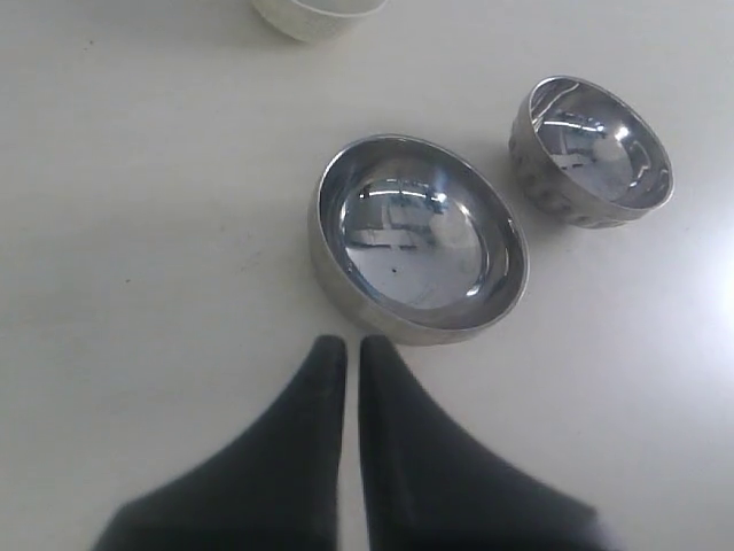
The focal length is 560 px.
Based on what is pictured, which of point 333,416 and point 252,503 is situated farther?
point 333,416

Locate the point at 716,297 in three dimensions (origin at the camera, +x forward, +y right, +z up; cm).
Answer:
(50.4, 31.0, -4.2)

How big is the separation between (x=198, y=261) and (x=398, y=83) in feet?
0.866

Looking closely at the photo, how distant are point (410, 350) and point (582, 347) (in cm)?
14.2

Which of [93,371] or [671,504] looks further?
[671,504]

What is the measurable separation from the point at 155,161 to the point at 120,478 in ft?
0.669

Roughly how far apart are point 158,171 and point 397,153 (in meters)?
0.163

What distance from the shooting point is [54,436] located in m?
0.281

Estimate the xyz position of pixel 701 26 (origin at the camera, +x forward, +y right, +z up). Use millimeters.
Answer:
(815, 481, 319)

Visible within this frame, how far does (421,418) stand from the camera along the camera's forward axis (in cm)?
8.4

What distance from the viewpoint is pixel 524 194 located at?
1.559ft

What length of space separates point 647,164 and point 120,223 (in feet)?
1.362

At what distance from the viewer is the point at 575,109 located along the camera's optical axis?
0.508 m

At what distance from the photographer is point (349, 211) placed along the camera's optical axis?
1.272 ft

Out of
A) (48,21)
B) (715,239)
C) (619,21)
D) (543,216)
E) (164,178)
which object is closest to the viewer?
(164,178)

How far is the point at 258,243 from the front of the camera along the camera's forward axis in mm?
379

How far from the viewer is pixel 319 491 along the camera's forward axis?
6.2cm

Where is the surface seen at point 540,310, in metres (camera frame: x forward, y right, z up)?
(0.430, 0.134, -0.046)

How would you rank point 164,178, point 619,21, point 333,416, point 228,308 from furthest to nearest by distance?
1. point 619,21
2. point 164,178
3. point 228,308
4. point 333,416

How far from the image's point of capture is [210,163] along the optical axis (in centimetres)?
40.1

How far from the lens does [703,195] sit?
585 millimetres

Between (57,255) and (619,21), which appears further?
(619,21)

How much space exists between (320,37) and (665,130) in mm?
400
